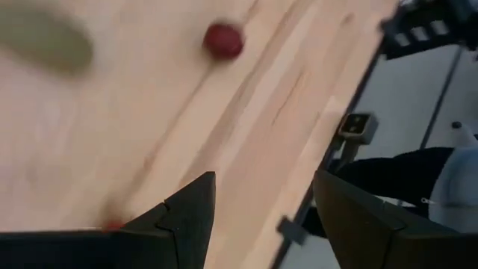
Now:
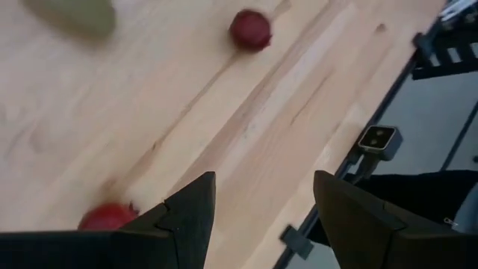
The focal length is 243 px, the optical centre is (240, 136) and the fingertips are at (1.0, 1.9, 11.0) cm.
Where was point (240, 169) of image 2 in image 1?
[233, 169]
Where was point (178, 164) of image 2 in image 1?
[173, 172]
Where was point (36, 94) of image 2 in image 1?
[25, 131]
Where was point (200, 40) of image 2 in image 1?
[177, 57]
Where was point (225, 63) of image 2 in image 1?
[204, 74]
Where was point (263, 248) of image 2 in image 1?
[262, 241]
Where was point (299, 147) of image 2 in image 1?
[285, 142]
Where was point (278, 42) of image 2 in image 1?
[252, 46]
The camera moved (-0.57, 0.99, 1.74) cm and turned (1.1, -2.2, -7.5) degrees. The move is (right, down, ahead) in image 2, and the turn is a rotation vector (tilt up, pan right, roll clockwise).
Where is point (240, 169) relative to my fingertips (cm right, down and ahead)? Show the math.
Match in image 1: (233, 169)
Lens distortion: small
With the camera's turn undone = (233, 169) rotated by (-1.1, 2.2, 7.5) degrees = (238, 173)
Shift in y = 173 - 169 = 4 px, too small to triangulate
Depth by eye ≈ 30.6 cm
Right of the camera = (x - centre x) × depth / focal length = (240 - 240) × 30.6 / 243 = 0.0 cm
Down from the camera = (y - centre y) × depth / focal length = (169 - 136) × 30.6 / 243 = 4.2 cm
Offset = (right, down, depth) - fingertips = (0.0, 4.2, 30.6) - (1.0, 1.9, 11.0) = (-1.0, 2.3, 19.6) cm
Between the fingers? no
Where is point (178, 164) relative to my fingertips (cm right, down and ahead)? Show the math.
Match in image 1: (173, 172)
Lens distortion: small
With the camera's turn undone = (173, 172) rotated by (-1.1, 2.2, 7.5) degrees = (178, 168)
Shift in y = 168 - 164 = 4 px, too small to triangulate
Depth by eye ≈ 27.3 cm
Right of the camera = (x - centre x) × depth / focal length = (178 - 240) × 27.3 / 243 = -7.0 cm
Down from the camera = (y - centre y) × depth / focal length = (164 - 136) × 27.3 / 243 = 3.1 cm
Offset = (right, down, depth) - fingertips = (-7.0, 3.1, 27.3) - (1.0, 1.9, 11.0) = (-8.0, 1.2, 16.3) cm
Between the fingers? no
